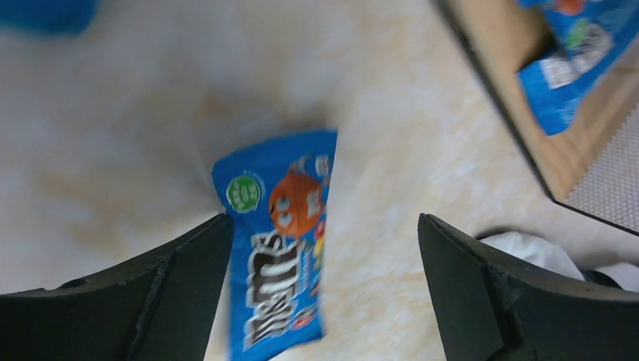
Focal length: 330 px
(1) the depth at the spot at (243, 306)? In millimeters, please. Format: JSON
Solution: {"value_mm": 162}
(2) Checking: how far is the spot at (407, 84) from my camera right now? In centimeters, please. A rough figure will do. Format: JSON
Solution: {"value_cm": 19}
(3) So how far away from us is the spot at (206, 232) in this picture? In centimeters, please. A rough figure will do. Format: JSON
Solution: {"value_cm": 12}
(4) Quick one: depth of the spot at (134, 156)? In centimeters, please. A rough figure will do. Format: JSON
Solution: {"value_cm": 13}
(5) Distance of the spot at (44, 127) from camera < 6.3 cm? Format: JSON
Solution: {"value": false}
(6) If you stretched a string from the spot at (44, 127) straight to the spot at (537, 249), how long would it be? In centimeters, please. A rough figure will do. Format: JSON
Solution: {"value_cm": 36}
